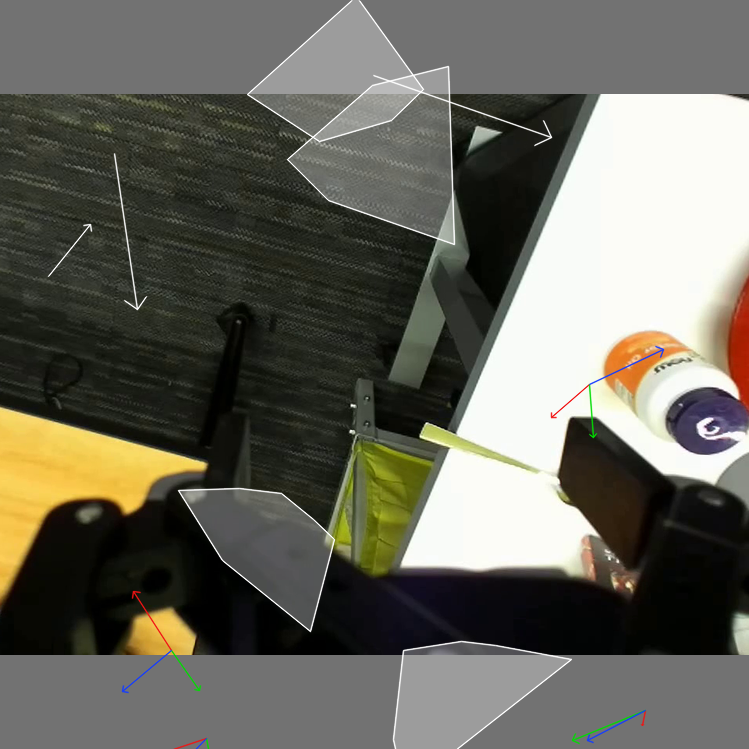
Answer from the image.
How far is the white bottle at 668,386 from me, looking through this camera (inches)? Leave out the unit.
16.6
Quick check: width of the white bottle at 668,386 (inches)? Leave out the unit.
2.5
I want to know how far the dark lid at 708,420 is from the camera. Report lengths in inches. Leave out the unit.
16.1
